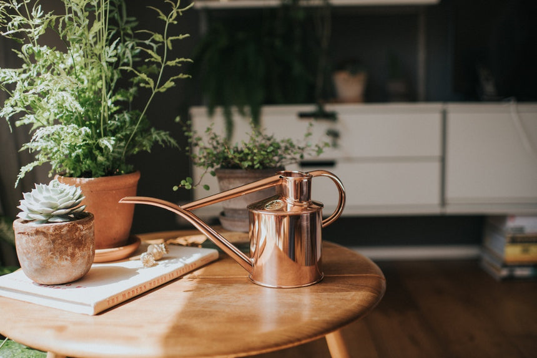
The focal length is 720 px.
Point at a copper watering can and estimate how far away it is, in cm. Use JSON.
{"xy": [271, 228], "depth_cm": 87.6}
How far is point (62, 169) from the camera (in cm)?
101.7
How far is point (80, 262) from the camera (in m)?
0.874
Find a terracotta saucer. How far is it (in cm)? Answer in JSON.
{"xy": [117, 251], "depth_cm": 98.6}
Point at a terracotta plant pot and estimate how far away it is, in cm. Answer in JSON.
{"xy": [108, 206], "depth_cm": 99.2}
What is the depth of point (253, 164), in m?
1.141
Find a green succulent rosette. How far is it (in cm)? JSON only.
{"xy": [52, 203], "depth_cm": 86.0}
